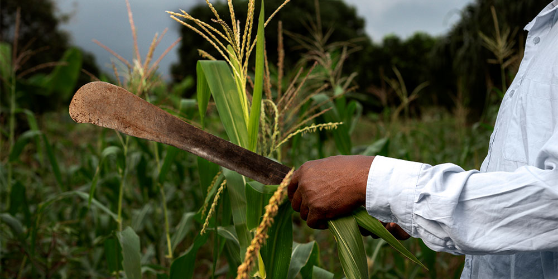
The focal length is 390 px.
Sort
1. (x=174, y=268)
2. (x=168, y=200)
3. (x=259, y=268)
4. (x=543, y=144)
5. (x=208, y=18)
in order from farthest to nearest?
(x=208, y=18) → (x=168, y=200) → (x=174, y=268) → (x=259, y=268) → (x=543, y=144)

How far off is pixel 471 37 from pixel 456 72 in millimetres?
1226

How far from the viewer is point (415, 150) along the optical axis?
493 cm

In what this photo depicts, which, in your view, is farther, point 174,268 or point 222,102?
point 174,268

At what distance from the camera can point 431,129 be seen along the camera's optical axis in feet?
31.3

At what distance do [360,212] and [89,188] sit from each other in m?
2.36

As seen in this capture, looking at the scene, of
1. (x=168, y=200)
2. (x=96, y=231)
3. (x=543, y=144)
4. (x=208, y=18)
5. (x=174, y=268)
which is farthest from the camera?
(x=208, y=18)

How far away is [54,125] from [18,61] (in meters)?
6.39

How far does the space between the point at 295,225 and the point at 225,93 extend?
2822 mm

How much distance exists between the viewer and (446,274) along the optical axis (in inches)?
112

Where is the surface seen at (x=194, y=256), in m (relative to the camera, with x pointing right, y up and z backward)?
(-0.30, -0.41, -1.36)

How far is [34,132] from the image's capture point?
216cm

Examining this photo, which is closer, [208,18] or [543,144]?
[543,144]

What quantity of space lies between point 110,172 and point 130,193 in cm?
56

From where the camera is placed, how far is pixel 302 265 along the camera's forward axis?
1349mm

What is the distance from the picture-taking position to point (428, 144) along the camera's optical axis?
5.03 metres

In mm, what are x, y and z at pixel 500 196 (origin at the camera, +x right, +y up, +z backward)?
(428, -110, -749)

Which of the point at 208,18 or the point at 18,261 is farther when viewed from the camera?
the point at 208,18

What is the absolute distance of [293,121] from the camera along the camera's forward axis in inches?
125

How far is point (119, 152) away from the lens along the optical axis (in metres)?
1.74

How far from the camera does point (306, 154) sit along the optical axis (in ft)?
13.1

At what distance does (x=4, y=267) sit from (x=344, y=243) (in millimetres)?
2277

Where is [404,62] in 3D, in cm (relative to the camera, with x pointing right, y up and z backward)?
(579, 355, -1789)
